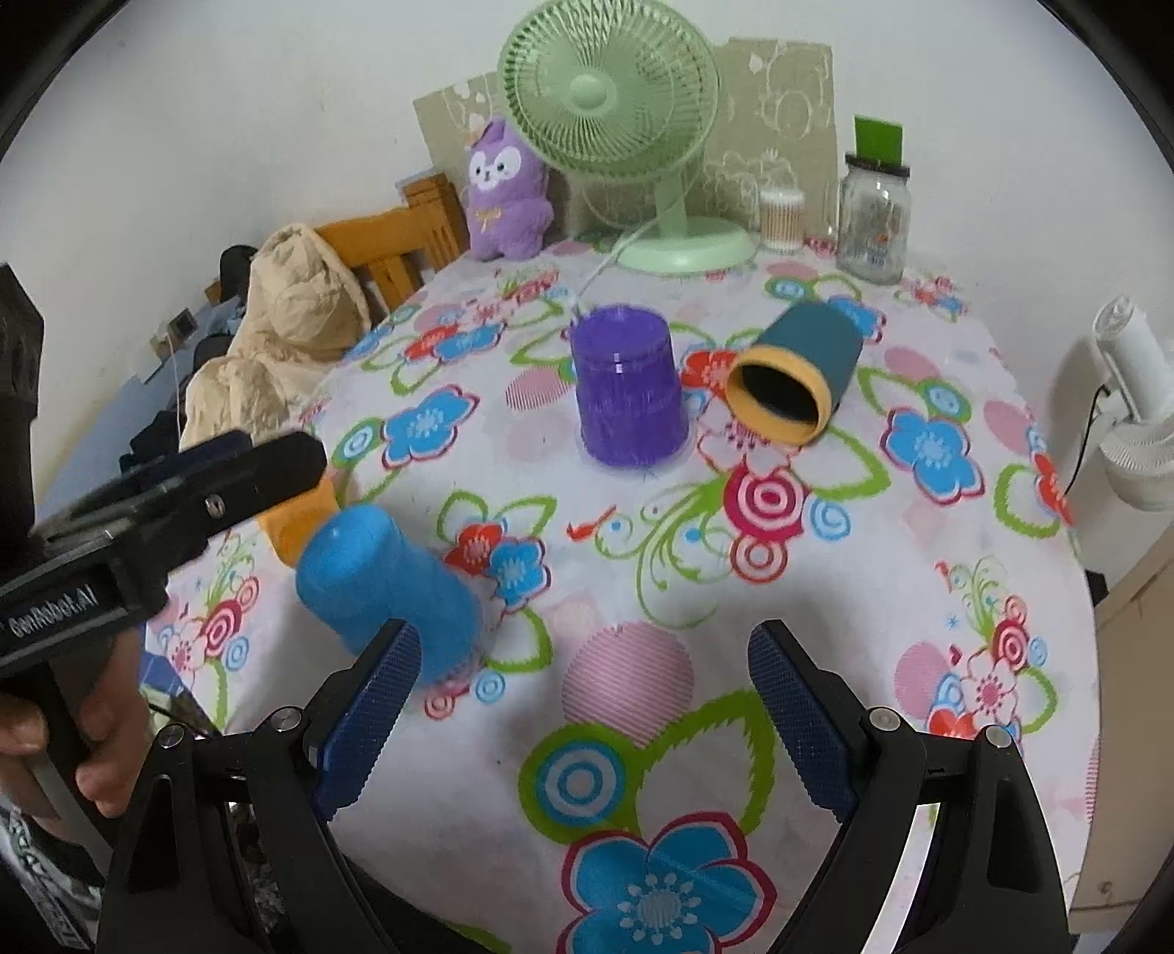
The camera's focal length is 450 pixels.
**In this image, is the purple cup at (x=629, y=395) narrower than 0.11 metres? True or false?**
true

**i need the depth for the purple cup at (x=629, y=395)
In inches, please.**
9 inches

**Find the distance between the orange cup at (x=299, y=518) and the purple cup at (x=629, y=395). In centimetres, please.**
21 centimetres

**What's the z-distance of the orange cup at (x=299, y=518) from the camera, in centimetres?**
24 centimetres

